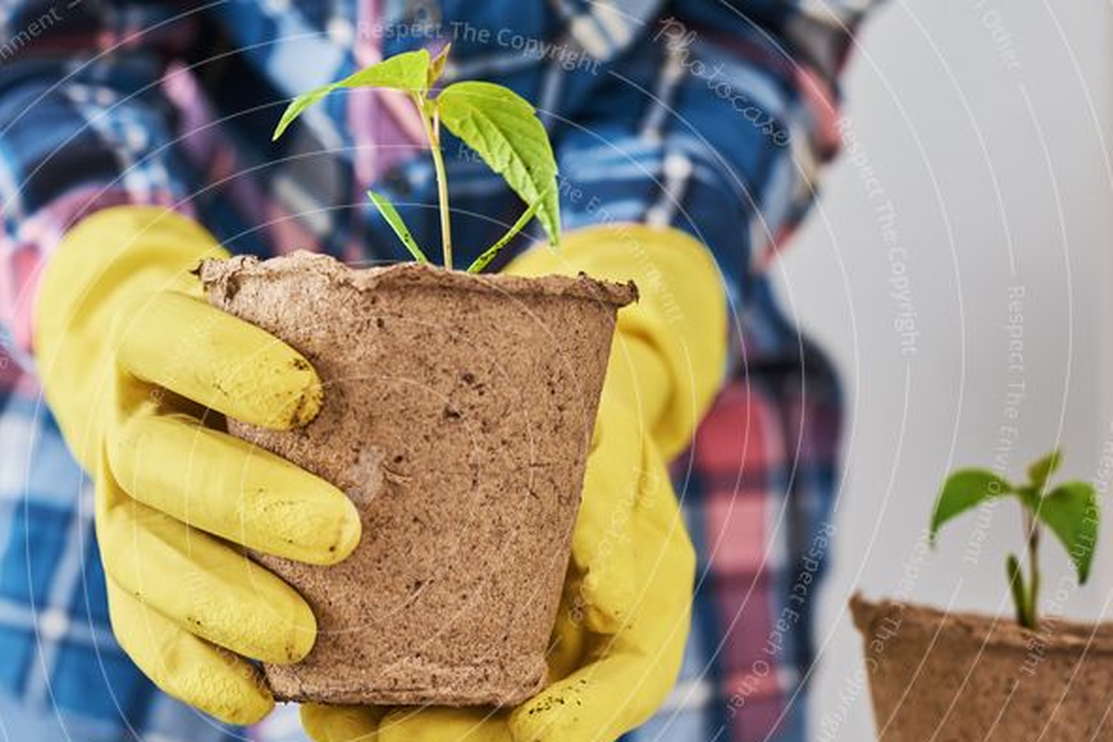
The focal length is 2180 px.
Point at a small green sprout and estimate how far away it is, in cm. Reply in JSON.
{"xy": [477, 130], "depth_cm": 47.4}
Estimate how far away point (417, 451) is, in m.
0.465
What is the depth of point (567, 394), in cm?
47.2
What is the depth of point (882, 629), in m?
0.591
